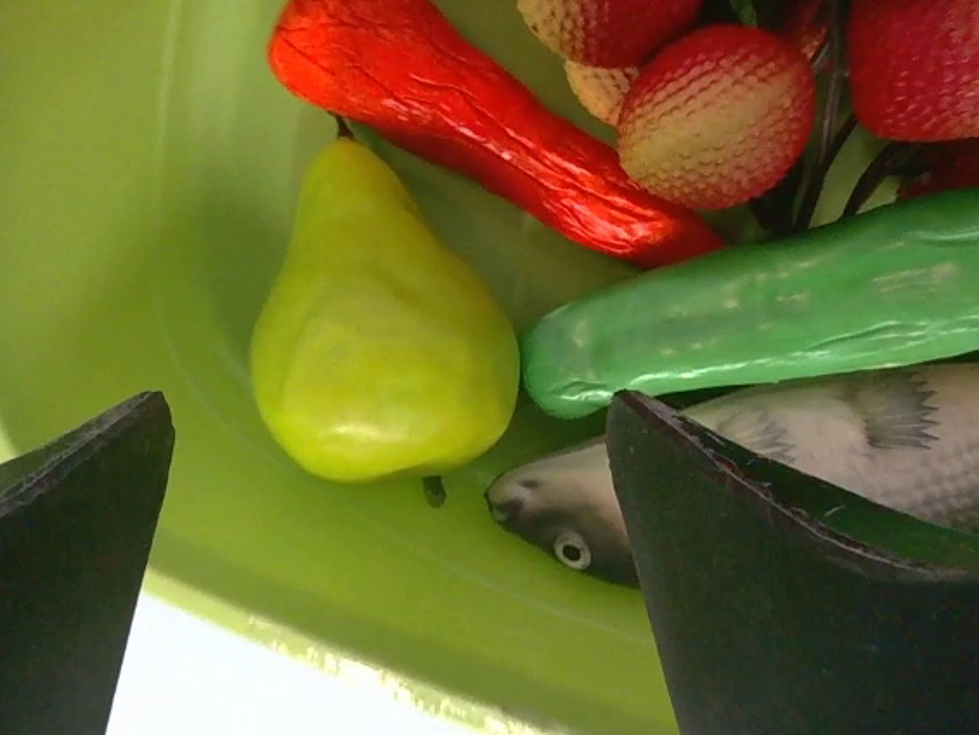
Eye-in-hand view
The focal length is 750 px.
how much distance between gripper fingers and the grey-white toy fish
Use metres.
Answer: 0.140 meters
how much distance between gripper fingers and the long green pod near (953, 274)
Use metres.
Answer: 0.118 meters
